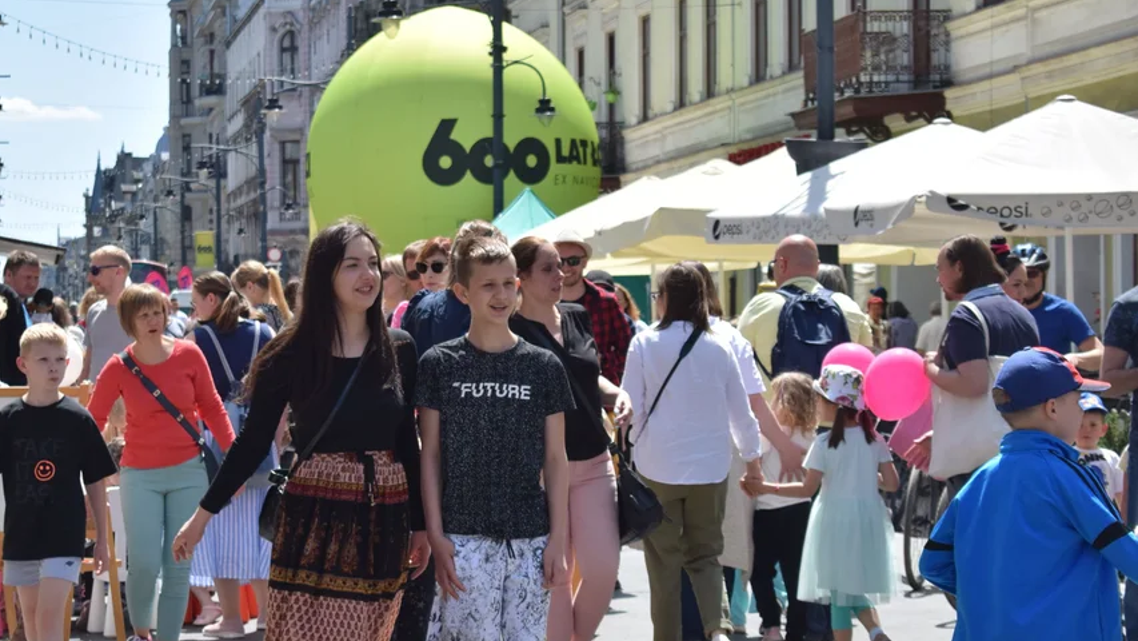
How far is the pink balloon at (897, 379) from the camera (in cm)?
884.4
